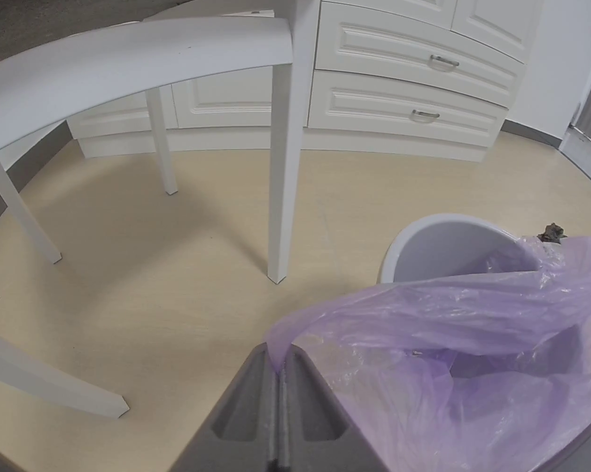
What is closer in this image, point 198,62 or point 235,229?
point 198,62

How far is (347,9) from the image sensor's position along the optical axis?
0.46m

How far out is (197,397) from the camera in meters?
0.29

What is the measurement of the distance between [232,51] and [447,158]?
998 mm

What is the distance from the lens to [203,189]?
1.968 feet

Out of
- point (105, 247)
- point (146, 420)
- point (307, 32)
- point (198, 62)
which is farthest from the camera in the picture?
point (105, 247)

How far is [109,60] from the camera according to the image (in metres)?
0.08

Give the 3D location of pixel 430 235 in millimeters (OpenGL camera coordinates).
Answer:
(133, -1, -225)

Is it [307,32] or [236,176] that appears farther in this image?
[236,176]

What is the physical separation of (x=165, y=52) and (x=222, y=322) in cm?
36.8

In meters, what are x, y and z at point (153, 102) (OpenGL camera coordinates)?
(-0.284, 0.268, -0.399)

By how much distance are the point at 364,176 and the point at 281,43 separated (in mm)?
588

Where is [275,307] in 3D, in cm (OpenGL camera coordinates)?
(-3.3, -12.1, -40.5)

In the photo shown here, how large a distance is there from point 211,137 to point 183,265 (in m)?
0.46

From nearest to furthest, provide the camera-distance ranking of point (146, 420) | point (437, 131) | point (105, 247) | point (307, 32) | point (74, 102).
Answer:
point (74, 102) < point (307, 32) < point (146, 420) < point (105, 247) < point (437, 131)

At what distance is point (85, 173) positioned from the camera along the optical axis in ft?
2.00

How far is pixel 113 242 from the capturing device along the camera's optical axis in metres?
0.45

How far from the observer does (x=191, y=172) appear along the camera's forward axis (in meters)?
0.65

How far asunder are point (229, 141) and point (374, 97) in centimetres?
47.5

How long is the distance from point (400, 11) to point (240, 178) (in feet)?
2.12

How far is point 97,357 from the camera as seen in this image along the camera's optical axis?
295 mm

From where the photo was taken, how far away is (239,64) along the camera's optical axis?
0.14 m

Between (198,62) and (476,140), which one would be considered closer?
(198,62)
